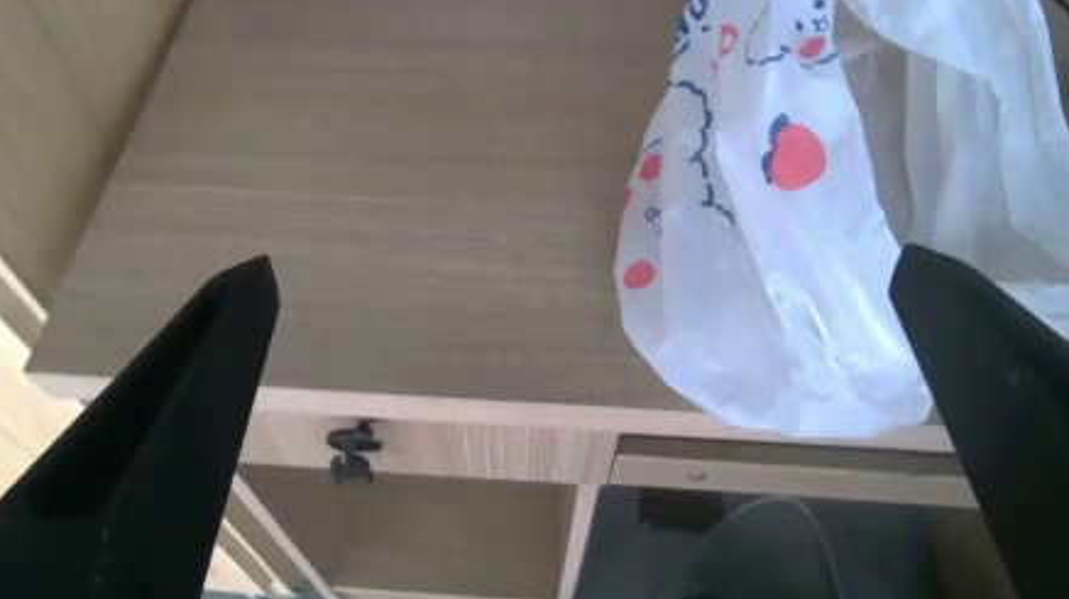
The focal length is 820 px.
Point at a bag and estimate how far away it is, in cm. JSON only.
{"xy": [828, 177], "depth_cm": 32.1}
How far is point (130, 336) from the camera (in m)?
0.436
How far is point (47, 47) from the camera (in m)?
0.462
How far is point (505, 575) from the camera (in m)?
0.954
